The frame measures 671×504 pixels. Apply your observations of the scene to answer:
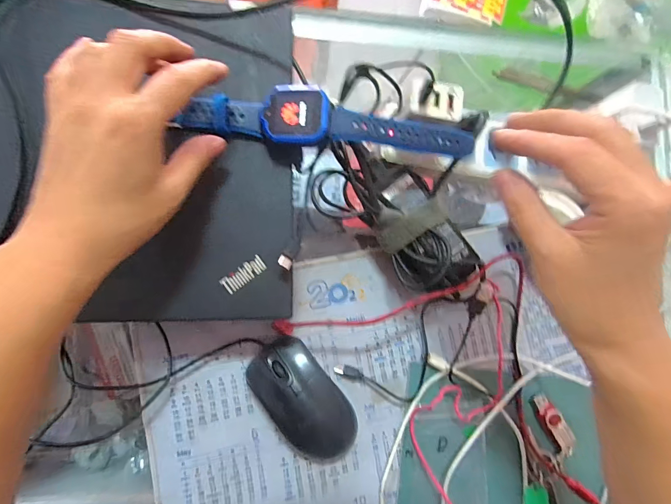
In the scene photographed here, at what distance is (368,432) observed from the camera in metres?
0.315

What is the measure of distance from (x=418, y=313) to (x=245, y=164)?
0.199 metres

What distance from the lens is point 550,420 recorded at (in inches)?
13.00

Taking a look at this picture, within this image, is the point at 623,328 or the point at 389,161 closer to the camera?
the point at 623,328

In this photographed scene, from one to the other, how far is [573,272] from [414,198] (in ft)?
0.463

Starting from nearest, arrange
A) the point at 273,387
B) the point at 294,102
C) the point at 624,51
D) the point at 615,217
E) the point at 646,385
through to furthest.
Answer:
the point at 615,217 < the point at 646,385 < the point at 294,102 < the point at 273,387 < the point at 624,51

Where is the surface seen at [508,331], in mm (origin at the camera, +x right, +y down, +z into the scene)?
(163, 75, 344)

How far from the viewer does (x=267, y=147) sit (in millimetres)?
256

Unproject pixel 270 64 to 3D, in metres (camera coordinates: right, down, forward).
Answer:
(-0.048, -0.138, 0.262)

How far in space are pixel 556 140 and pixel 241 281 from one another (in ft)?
0.664

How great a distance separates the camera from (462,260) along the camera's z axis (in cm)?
29.8

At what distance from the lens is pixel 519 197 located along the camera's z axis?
0.197 metres

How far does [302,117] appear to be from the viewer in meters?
0.239

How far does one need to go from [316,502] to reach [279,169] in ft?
0.914

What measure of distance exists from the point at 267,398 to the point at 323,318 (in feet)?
0.266

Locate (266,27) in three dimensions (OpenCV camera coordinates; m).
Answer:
(-0.051, -0.165, 0.263)

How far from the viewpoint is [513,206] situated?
0.655ft

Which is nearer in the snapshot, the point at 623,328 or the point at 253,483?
the point at 623,328

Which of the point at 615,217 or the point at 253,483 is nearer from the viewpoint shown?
the point at 615,217

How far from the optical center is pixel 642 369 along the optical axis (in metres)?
0.183

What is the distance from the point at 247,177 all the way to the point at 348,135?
7.8 centimetres

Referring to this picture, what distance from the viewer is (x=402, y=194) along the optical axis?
29.8cm

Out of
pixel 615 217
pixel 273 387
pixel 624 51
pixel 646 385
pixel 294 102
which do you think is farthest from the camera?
pixel 624 51
